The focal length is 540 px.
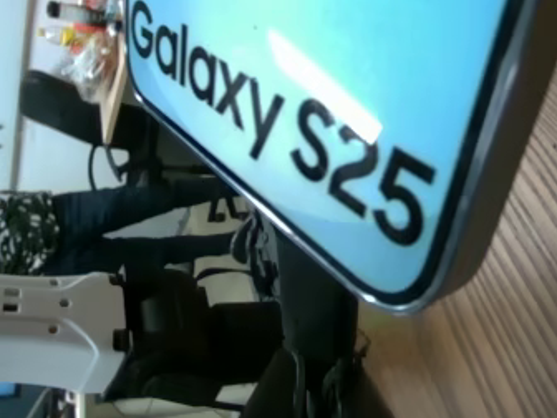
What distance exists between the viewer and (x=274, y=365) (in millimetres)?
84

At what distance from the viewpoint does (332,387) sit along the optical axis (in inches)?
3.09

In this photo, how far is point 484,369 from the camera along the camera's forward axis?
0.29 m

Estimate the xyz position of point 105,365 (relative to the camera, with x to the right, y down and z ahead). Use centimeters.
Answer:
(-10.3, 9.3, 33.7)

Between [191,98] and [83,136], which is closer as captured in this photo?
[191,98]

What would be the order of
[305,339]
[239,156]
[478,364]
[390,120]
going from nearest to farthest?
[390,120], [239,156], [305,339], [478,364]

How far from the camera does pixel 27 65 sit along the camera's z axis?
264.2 centimetres

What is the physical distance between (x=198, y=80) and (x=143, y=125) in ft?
7.79

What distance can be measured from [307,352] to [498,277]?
227 millimetres

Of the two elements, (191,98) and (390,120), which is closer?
(390,120)

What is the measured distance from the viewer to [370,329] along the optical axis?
15.26 inches

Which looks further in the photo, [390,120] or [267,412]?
[267,412]

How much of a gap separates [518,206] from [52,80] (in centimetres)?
235.7

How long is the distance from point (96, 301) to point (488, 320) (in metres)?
0.24

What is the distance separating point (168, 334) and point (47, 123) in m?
2.34

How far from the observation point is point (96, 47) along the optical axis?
2.10m

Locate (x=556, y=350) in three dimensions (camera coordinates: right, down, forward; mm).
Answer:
(133, 68, 251)

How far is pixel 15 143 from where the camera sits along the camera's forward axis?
2783 mm

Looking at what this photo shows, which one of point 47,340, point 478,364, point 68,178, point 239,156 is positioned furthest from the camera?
point 68,178

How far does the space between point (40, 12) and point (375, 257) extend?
2.63 meters

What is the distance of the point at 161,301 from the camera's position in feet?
1.22

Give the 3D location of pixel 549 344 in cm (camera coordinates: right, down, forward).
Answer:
(13.1, 6.5, 25.4)

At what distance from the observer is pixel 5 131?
275.0 centimetres
